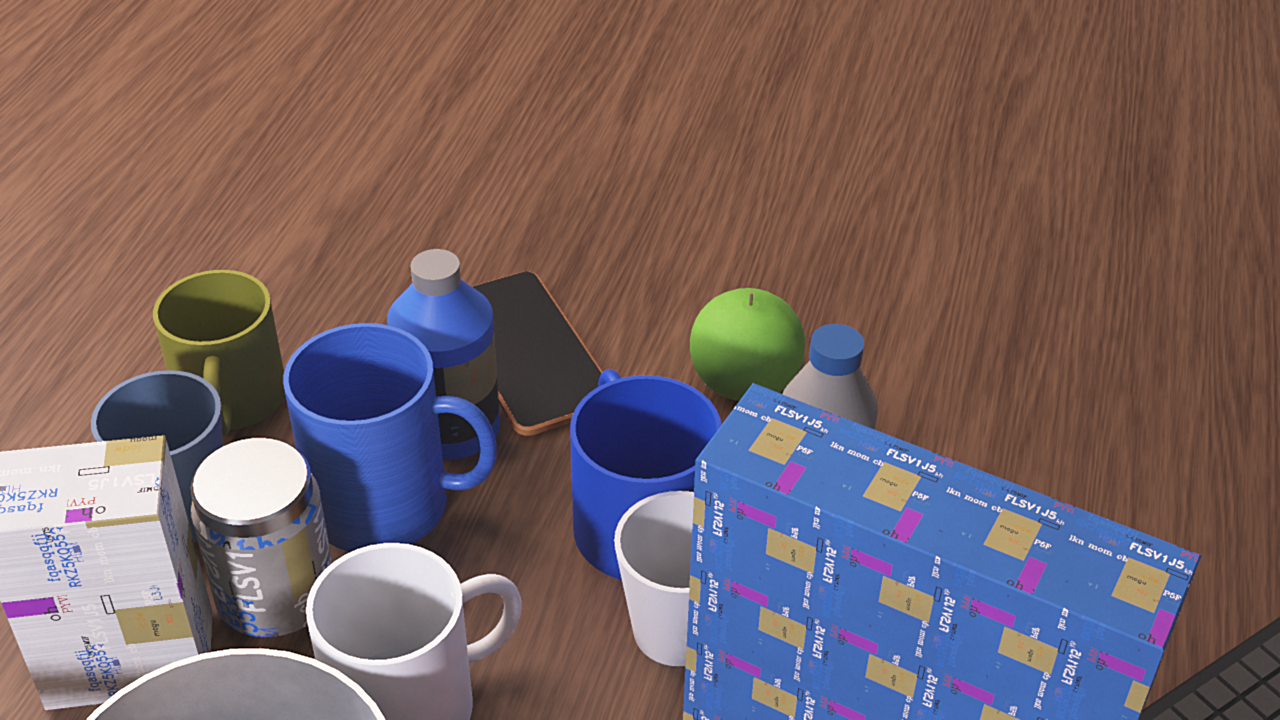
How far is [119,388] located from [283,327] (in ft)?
0.630

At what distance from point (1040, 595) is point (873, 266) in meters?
0.607

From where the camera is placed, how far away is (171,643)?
0.893 meters

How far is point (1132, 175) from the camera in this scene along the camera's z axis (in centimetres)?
130.6

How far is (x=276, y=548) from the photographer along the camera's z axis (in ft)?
2.953

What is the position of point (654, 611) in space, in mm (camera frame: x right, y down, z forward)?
(8, 141, 901)

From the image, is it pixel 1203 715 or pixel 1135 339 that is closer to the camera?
pixel 1203 715

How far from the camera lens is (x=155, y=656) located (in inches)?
35.35

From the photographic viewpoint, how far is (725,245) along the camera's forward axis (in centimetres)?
123.4

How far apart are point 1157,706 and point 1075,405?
0.848ft

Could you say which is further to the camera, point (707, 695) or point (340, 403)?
point (340, 403)

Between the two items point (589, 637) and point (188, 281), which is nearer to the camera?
point (589, 637)

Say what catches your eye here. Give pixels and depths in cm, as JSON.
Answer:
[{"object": "box", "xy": [98, 567], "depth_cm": 84.2}]

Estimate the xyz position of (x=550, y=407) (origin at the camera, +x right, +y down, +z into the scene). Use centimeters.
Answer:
(-6.1, 3.2, 108.9)

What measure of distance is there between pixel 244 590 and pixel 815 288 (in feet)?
1.603

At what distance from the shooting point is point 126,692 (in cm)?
81.1

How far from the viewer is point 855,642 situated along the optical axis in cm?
70.6

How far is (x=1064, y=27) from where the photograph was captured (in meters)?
1.474
